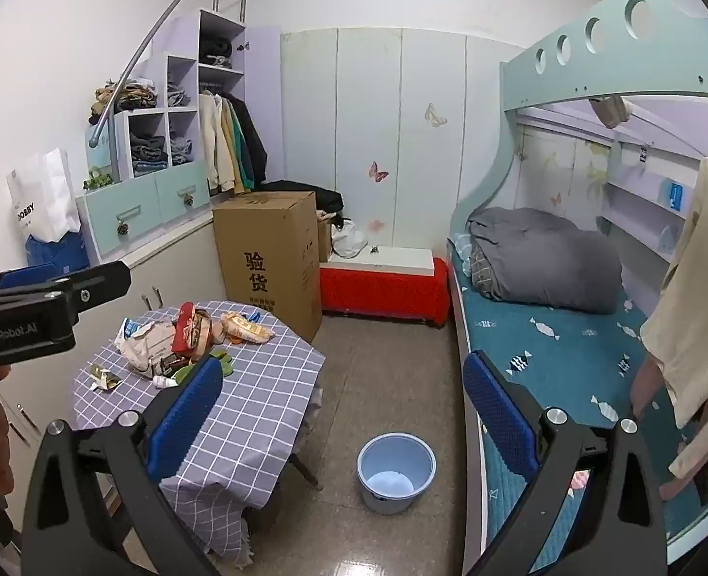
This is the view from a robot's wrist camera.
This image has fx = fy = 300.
What's the depth of the small torn wrapper seen at x=104, y=379 in this frame? -> approx. 45.3 centimetres
Is it more than 300 centimetres from the camera to the spot at x=247, y=225? -> no
Camera-to-spot at x=197, y=50 range? -> approx. 101.7 centimetres
Tell me the distance between the camera and the spot at x=403, y=84. -> approx. 147.6 centimetres
I'm trying to figure out if the spot at x=259, y=74 or the spot at x=307, y=424 is closer to the camera. Which? -> the spot at x=307, y=424
Distance between the small torn wrapper seen at x=104, y=379 and the spot at x=538, y=114 please -> approx. 227.8 centimetres
How far away does the spot at x=295, y=489 sit from the point where this was shot? -> approx. 94.2 centimetres
